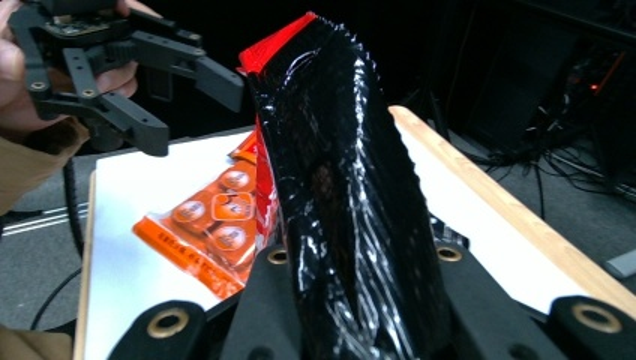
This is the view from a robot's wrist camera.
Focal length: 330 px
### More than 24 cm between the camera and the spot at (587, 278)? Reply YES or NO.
YES

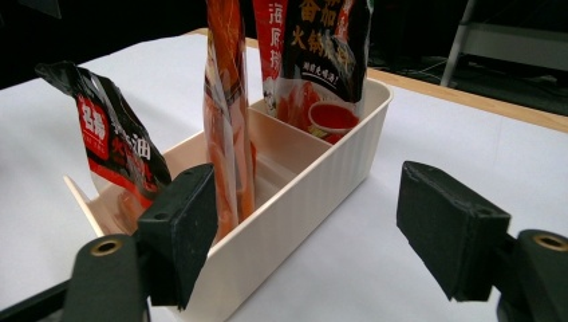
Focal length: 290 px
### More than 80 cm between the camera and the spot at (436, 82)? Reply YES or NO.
YES

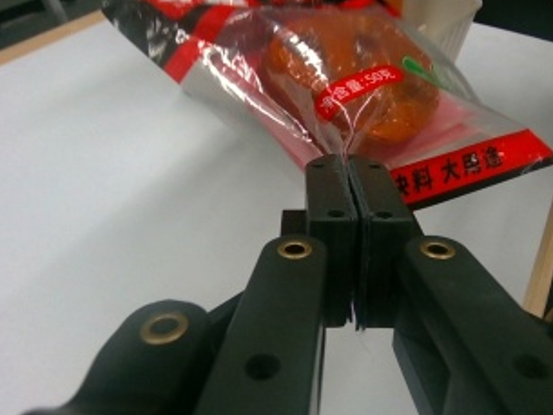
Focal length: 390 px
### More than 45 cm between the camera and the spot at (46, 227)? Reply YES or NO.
NO

